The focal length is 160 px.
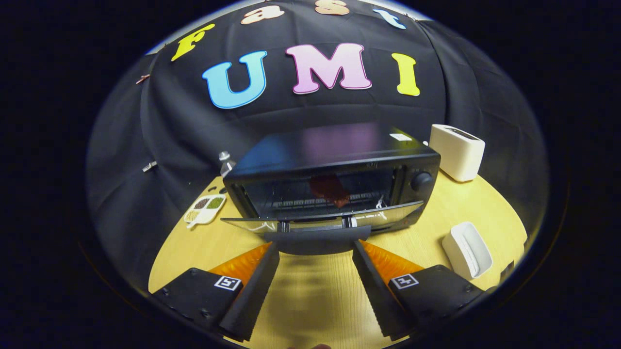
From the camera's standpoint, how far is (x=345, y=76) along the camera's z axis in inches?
22.51

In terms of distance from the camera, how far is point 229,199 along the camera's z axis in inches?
18.20

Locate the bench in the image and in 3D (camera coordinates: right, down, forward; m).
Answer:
[310, 291], at (-0.007, 0.198, 0.191)

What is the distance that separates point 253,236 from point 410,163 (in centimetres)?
33.8

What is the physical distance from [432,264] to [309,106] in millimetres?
766

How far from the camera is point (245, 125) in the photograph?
0.668 metres

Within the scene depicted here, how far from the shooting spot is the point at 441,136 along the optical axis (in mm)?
406

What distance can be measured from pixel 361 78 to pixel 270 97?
44.2cm

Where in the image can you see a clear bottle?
(225,164)

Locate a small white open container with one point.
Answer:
[466, 249]

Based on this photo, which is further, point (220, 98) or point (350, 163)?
point (220, 98)

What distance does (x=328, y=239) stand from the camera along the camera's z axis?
14.7cm

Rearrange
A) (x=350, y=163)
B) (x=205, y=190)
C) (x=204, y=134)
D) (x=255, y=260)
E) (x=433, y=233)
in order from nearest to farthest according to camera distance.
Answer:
(x=255, y=260), (x=350, y=163), (x=433, y=233), (x=205, y=190), (x=204, y=134)

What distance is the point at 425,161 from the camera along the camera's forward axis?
0.176m

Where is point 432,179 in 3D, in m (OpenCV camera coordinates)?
(0.168, -0.002, 0.184)

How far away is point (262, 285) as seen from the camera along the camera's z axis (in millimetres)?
83

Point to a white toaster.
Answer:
[457, 151]

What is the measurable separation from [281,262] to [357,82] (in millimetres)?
825

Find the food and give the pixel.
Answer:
(330, 189)

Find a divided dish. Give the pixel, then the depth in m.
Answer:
(205, 208), 0.419 m

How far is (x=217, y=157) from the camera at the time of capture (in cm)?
72.3

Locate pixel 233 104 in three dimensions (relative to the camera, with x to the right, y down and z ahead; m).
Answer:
(-0.387, -0.413, 0.597)

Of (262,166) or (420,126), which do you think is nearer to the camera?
(262,166)
